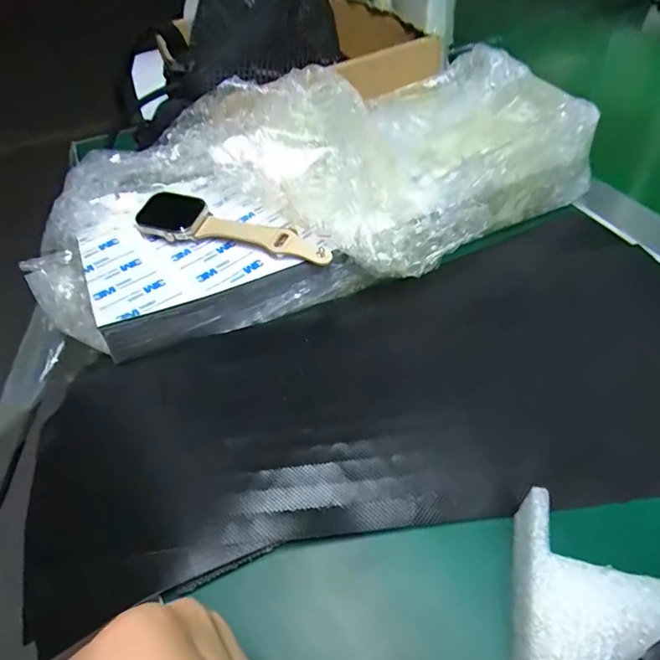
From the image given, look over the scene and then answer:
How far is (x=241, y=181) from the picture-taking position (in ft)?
1.028

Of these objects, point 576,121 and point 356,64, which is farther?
point 356,64

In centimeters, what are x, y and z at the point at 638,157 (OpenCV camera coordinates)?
(50.8, -28.5, 77.5)

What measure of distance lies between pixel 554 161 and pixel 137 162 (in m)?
0.278

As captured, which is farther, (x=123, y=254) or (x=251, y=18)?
(x=251, y=18)

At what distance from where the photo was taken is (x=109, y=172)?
322mm

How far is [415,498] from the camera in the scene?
0.214 meters

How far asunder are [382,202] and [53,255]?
21.5 cm

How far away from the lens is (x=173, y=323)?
0.272m

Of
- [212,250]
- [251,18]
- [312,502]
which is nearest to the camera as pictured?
[312,502]

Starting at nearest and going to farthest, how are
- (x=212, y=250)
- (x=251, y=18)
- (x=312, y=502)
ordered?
(x=312, y=502) → (x=212, y=250) → (x=251, y=18)

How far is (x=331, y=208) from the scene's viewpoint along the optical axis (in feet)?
0.949

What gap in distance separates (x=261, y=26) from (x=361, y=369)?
0.258 m

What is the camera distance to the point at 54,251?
0.308 meters

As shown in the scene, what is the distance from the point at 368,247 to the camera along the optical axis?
10.58 inches

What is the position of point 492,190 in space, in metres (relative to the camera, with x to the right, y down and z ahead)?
(0.105, -0.090, 0.305)

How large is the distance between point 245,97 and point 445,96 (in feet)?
0.527

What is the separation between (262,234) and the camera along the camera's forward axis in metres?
0.292

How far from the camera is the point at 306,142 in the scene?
0.310 metres

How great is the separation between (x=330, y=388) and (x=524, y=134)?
8.18 inches

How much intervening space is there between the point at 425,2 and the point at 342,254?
0.308 metres

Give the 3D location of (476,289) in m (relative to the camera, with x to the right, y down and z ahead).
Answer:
(0.105, -0.029, 0.335)

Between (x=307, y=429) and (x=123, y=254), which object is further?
(x=307, y=429)
